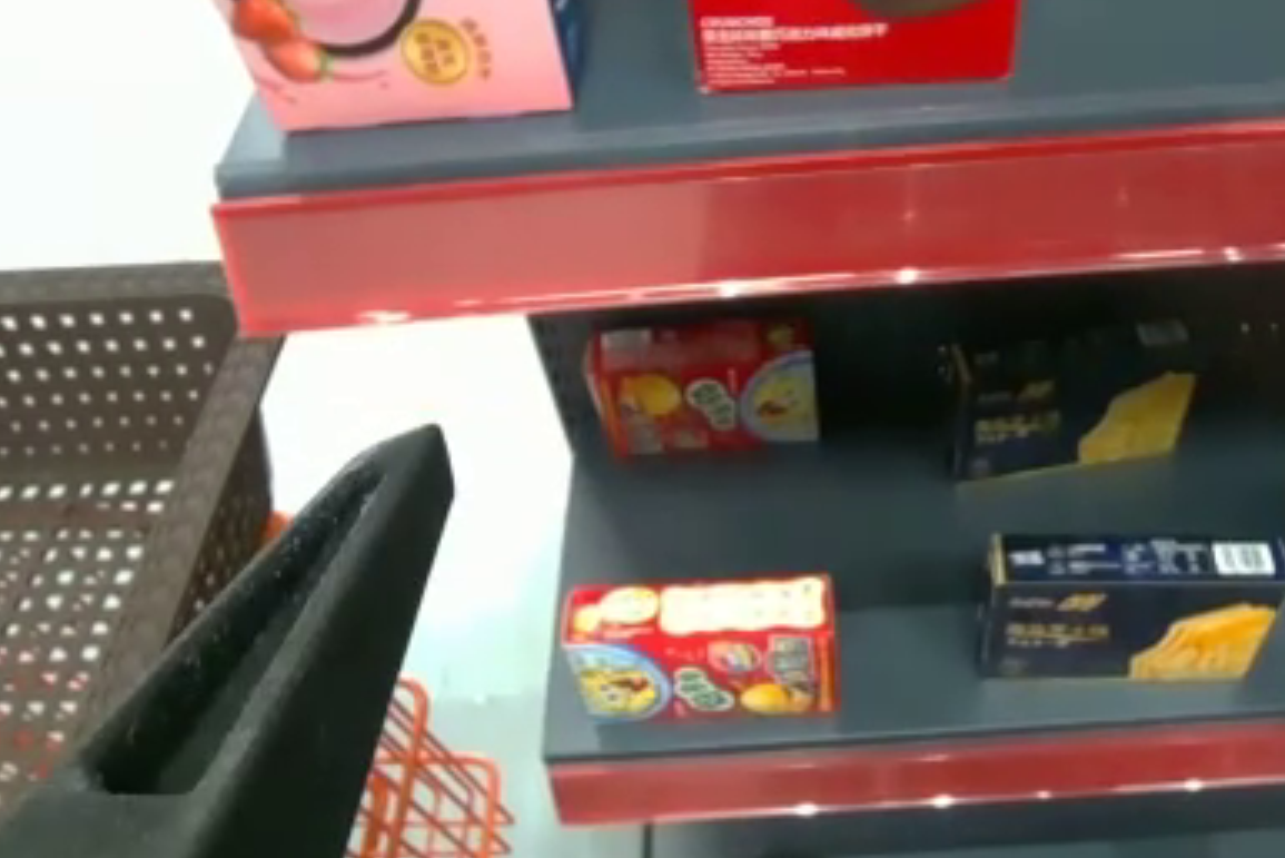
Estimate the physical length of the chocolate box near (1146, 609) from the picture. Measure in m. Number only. 0.17
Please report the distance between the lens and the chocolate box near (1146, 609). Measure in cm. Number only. 66
